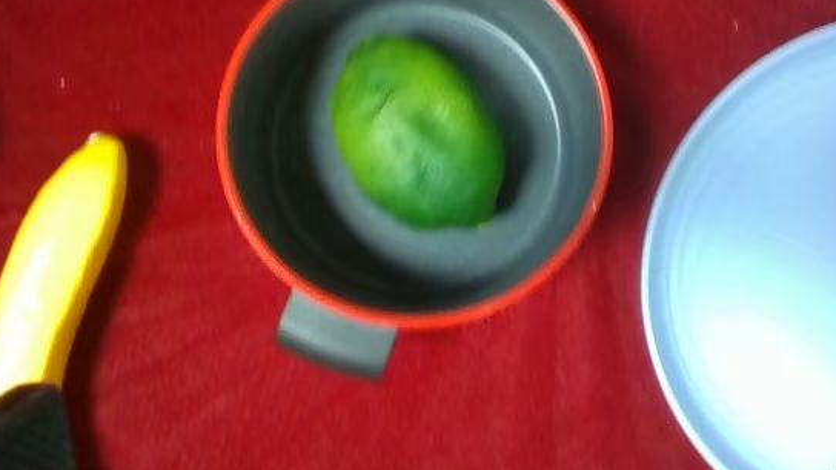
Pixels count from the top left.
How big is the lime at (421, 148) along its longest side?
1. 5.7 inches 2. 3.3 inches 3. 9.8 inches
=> 2
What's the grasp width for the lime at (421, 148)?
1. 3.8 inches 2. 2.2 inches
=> 2
